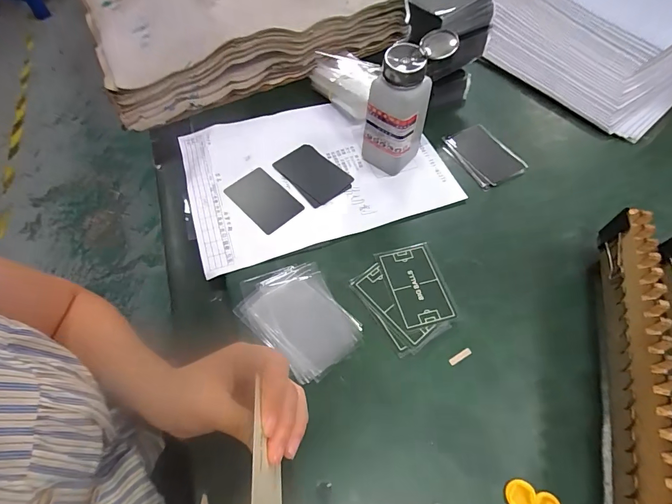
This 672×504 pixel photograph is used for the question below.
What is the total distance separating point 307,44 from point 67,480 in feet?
1.69

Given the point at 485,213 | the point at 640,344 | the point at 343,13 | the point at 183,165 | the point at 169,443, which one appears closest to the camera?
the point at 640,344

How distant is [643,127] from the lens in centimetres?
46.8

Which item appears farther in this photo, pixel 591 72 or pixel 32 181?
pixel 32 181

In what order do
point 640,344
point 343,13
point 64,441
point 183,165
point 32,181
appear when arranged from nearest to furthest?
point 64,441, point 640,344, point 183,165, point 343,13, point 32,181

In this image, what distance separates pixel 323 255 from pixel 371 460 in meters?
0.19

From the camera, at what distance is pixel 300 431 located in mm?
245

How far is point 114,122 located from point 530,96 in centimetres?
164.2

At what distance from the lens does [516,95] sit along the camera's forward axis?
1.662 feet

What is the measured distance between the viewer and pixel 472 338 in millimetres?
330

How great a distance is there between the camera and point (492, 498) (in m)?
0.27

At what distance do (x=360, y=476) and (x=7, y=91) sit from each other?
2.22 metres

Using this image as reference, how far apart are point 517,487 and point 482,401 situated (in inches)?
2.42

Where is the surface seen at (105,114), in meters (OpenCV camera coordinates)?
(-1.020, -0.609, 1.610)

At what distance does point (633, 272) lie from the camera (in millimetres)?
297

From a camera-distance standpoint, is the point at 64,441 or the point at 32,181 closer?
the point at 64,441

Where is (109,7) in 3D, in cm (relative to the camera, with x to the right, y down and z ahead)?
(-31.8, -34.3, 51.1)

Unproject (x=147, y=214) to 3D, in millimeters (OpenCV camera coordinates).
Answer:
(-700, -139, 1354)

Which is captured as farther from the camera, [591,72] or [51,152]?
[51,152]

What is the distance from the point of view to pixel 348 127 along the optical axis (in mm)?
471

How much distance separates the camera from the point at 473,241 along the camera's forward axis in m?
0.38

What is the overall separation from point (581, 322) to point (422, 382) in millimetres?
168

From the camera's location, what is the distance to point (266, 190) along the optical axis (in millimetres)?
423
